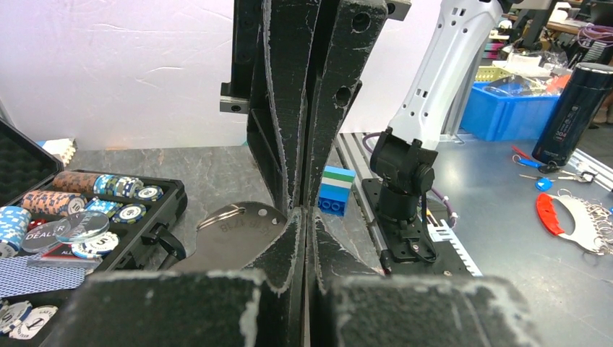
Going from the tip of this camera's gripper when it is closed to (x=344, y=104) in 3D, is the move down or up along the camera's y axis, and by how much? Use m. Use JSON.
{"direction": "up", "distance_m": 0.052}

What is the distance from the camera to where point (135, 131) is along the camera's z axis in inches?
27.91

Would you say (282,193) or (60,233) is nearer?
(282,193)

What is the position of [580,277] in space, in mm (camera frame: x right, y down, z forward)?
(379, 145, 436)

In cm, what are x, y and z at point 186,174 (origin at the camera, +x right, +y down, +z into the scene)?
(-24.3, 0.0, 60.9)

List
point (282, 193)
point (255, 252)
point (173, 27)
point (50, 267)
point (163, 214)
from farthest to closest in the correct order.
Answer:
point (173, 27), point (163, 214), point (50, 267), point (282, 193), point (255, 252)

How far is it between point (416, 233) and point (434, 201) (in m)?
0.114

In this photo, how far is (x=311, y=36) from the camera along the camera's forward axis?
0.424 ft

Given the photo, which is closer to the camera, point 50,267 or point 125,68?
point 50,267

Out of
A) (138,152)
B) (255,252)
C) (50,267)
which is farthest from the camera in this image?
(138,152)

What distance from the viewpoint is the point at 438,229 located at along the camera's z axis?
508 mm

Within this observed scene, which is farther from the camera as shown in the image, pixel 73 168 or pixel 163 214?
pixel 73 168

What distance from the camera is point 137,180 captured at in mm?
478

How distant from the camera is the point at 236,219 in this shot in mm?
146

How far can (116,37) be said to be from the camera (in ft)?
1.970

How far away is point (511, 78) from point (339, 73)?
87.7cm

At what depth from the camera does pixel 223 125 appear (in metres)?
0.726

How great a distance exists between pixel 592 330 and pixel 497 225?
0.181 m

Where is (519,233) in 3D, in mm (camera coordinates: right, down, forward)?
(339, 97, 506)

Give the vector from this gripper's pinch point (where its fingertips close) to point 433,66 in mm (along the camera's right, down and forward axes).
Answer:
(159, -158, 252)

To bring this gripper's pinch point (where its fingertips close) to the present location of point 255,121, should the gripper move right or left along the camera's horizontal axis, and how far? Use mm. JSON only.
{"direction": "left", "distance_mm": 30}

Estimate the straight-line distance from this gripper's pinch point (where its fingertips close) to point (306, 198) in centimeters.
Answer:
0.8

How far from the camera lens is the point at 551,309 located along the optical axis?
0.393 m

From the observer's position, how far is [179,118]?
27.72 inches

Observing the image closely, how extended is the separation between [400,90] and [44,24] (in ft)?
2.405

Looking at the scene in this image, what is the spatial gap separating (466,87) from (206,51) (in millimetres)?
598

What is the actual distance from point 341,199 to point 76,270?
14.31 inches
